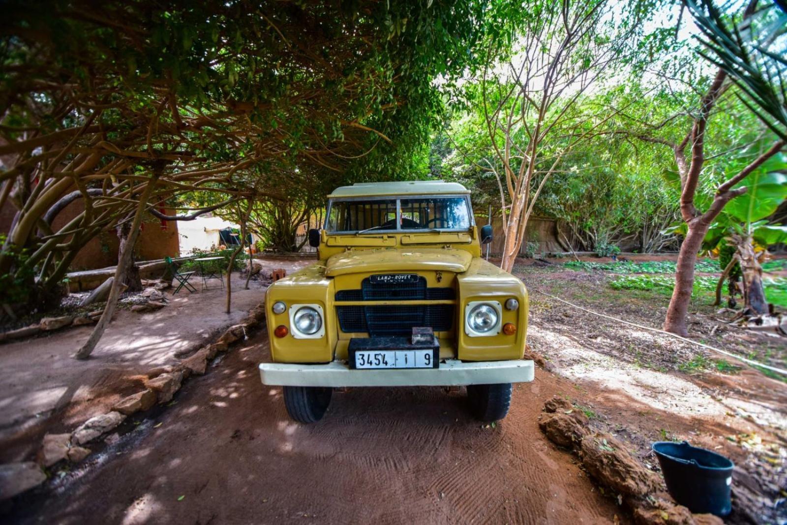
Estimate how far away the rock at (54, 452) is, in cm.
250.4
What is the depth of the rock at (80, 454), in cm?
254.3
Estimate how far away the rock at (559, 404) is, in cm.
305.3
